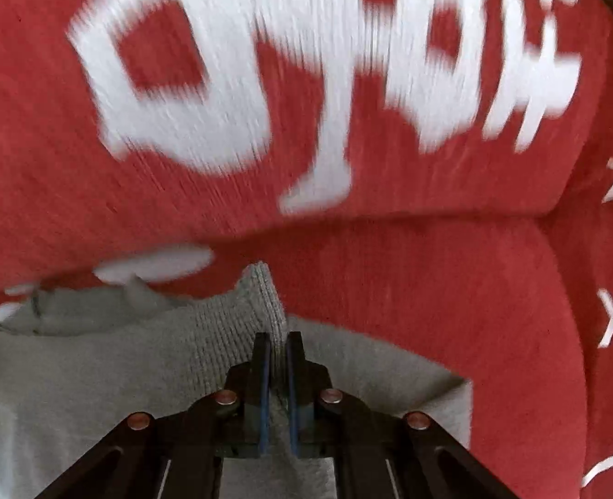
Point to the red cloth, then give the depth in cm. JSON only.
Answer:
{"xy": [444, 278], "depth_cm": 14.6}

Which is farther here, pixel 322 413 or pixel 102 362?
pixel 102 362

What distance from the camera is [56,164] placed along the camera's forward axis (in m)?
0.07

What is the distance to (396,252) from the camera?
0.507 feet

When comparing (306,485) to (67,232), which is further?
(67,232)

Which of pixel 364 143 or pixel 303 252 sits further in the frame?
pixel 303 252

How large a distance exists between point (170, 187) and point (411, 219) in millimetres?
134

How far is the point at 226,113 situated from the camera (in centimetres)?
7.6

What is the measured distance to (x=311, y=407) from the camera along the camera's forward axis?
0.07 metres

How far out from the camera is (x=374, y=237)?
6.29 inches

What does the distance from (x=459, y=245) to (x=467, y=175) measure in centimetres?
4.9

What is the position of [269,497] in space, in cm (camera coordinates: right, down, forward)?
(-1.2, 9.8, 8.0)

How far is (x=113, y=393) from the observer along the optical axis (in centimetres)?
10.6

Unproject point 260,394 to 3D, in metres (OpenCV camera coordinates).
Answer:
(-0.013, 0.042, 0.075)

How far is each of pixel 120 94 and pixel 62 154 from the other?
36 mm

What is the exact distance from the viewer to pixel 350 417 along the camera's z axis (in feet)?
0.22

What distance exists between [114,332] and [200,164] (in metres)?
0.11

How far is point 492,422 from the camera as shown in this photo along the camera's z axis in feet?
0.35
